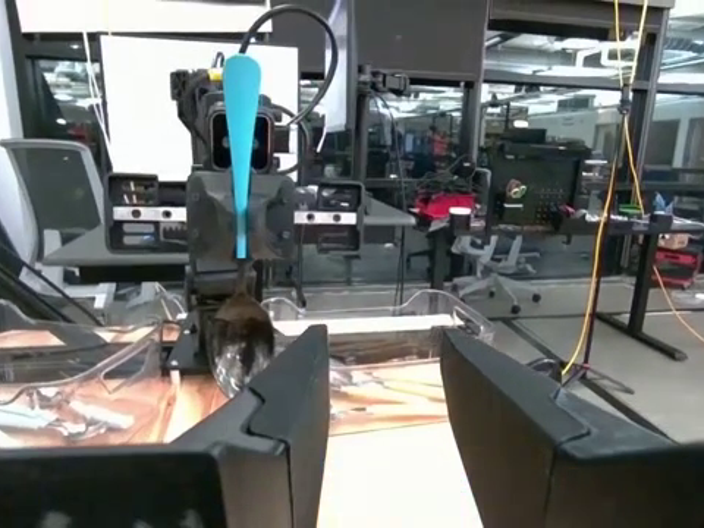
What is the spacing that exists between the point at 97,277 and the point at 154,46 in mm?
2269

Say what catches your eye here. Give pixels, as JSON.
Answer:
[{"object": "teal-handled black spoon", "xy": [241, 162]}]

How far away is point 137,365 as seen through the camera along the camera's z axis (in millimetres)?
503

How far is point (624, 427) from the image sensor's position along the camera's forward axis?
6.4cm

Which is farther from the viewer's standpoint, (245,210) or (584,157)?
(584,157)

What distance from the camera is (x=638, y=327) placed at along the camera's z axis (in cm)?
307.0

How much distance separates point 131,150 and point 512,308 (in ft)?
9.109

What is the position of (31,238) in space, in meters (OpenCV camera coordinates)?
(-1.457, -0.117, 2.134)

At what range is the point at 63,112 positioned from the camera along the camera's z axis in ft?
10.464

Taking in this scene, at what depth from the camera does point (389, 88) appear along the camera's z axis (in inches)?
52.77

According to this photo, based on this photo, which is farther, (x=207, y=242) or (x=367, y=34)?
(x=367, y=34)

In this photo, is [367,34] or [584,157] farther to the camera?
[367,34]

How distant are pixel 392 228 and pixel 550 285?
3.186 metres

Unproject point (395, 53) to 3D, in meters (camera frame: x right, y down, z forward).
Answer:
(0.313, -1.527, 3.422)

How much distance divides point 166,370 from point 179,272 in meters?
0.423

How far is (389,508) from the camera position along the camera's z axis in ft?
1.314

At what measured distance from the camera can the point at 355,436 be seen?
1.636 ft

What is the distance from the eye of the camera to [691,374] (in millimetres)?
2567
